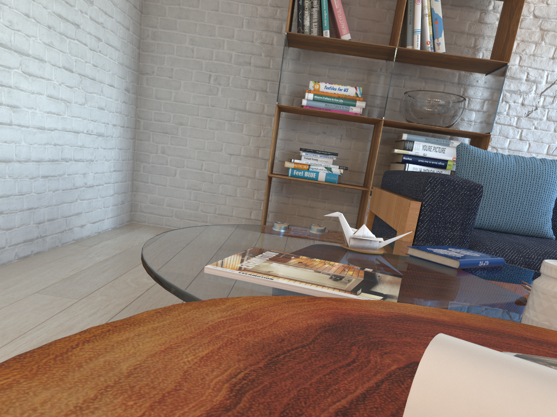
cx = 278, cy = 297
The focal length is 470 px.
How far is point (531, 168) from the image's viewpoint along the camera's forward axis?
2233 mm

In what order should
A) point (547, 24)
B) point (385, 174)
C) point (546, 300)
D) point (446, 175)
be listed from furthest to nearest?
point (547, 24), point (385, 174), point (446, 175), point (546, 300)

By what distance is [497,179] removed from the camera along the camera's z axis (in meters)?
2.23

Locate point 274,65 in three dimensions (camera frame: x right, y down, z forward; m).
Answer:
(-0.02, -1.57, 3.22)

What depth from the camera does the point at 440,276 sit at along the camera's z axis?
1.05 m

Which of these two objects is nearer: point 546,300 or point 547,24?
point 546,300

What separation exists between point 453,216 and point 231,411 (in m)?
1.53

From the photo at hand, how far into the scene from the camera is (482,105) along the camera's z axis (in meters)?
3.08

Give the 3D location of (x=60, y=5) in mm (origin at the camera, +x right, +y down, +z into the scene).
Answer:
(-1017, -1364, 2215)

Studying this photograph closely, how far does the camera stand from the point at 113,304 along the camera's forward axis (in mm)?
1797

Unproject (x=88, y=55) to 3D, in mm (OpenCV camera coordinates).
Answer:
(-1020, -1295, 2543)

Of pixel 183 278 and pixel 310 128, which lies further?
pixel 310 128

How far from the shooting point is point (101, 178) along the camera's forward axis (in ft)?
9.66

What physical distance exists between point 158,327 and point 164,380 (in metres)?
0.11

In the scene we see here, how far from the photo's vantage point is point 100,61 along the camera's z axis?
8.82ft

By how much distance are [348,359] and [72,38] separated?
2.59 m

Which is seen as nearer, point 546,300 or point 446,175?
point 546,300

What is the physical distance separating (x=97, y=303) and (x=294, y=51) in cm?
233

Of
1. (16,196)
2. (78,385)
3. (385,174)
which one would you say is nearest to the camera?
(78,385)

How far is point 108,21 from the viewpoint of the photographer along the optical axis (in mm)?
2716

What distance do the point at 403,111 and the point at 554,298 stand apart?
2.66 metres

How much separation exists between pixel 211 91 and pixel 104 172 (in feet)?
3.16

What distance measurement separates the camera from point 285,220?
350cm
